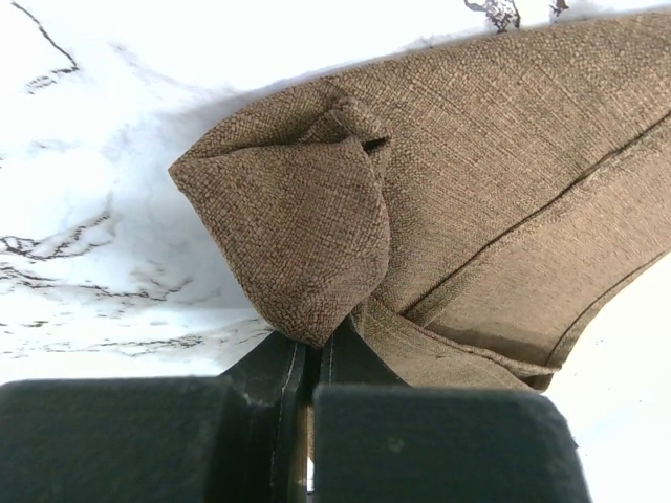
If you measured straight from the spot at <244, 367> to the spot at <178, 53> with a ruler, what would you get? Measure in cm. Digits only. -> 6.6
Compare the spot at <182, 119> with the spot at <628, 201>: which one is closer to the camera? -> spot at <182, 119>
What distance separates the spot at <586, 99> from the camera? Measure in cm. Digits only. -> 12.5
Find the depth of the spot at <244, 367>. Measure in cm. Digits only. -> 8.5
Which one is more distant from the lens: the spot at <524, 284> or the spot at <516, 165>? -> spot at <524, 284>
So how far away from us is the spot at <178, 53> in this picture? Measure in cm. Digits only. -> 8.3
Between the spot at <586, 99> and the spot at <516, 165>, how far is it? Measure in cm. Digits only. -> 2.7
